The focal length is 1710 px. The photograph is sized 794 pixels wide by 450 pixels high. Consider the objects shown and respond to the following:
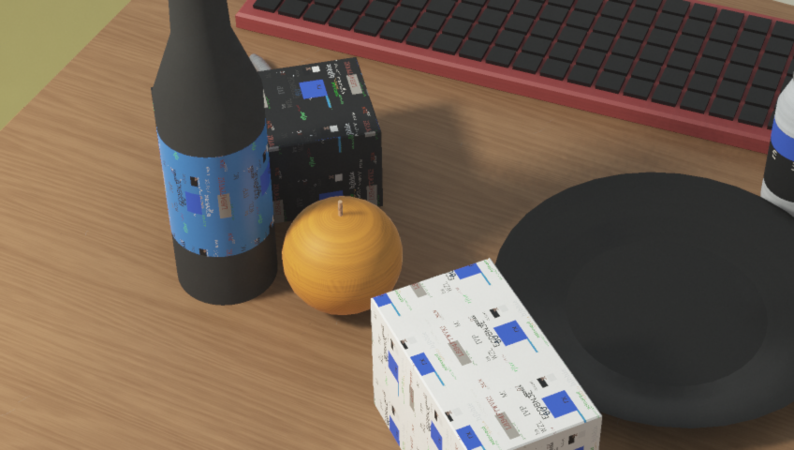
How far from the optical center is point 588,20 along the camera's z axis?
3.834ft

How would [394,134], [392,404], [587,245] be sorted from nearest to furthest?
[392,404]
[587,245]
[394,134]

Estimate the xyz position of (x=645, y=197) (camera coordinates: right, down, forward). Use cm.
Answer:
(15.2, -1.7, 104.2)

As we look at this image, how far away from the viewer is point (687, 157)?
1091mm

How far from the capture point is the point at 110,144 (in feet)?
3.628

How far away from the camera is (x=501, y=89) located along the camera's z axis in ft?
3.733

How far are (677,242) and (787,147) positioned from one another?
8.6 cm

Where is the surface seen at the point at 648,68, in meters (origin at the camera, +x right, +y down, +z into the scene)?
(0.166, -0.103, 1.129)

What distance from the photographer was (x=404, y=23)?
1170 mm

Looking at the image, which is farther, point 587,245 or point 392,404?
point 587,245

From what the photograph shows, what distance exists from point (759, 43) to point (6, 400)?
547 mm

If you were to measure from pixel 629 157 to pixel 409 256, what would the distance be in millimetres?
167

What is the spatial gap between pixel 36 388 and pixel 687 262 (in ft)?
1.266

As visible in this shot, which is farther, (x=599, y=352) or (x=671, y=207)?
(x=671, y=207)

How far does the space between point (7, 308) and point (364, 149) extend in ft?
0.755

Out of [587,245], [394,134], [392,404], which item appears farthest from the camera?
[394,134]

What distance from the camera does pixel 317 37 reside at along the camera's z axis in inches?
46.05

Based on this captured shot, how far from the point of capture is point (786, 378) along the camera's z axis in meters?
0.936

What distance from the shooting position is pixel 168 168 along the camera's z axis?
0.942 meters

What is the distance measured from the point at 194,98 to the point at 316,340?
0.545ft

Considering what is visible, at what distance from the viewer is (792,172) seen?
102.2cm

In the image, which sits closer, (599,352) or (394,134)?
(599,352)

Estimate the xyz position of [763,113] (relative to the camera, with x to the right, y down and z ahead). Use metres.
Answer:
(0.235, -0.071, 1.095)
